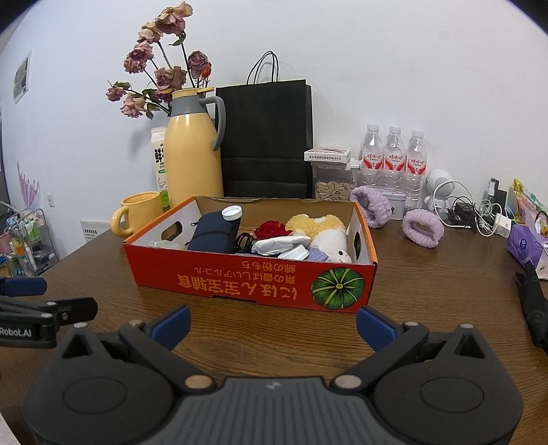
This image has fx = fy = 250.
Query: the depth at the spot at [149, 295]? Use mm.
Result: 322 mm
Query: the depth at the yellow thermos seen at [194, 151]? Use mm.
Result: 512 mm
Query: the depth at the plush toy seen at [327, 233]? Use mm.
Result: 373 mm
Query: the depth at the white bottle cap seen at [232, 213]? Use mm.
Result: 367 mm
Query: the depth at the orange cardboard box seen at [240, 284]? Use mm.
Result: 295 mm
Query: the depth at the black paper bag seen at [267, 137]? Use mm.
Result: 596 mm
